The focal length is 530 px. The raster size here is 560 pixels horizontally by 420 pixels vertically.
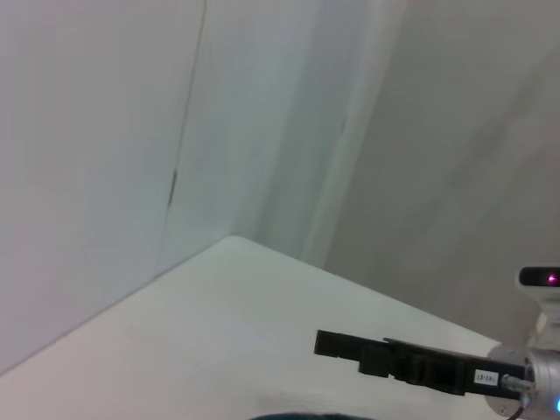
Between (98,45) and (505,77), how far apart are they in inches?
53.62

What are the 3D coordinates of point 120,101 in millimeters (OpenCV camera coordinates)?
(-140, -101, 485)

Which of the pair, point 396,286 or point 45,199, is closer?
point 45,199

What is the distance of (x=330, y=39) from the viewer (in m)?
0.968

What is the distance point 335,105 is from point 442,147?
21.31 inches

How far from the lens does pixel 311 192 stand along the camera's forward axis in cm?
127.4

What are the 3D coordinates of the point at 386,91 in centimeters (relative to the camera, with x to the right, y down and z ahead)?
(33.0, -36.0, 158.6)

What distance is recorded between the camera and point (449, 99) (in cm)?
155.5

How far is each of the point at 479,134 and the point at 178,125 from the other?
46.92 inches

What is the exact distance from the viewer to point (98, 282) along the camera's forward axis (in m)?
0.573

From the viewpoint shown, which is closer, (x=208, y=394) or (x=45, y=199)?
(x=45, y=199)

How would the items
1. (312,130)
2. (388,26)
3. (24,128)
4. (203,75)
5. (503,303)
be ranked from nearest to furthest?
1. (24,128)
2. (203,75)
3. (312,130)
4. (388,26)
5. (503,303)

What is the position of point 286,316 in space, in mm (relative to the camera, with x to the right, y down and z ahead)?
(15, 137, 703)

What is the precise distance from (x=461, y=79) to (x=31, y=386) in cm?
140.5

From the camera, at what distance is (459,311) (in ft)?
5.483

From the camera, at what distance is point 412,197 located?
5.341 ft

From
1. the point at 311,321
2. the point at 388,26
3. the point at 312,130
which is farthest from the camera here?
the point at 388,26

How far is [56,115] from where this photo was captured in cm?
42.0

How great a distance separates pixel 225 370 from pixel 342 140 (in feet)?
2.978

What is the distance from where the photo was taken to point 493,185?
5.150 ft

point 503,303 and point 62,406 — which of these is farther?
point 503,303

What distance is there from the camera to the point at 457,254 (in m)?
1.631

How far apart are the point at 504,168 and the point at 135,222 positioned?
1.271m
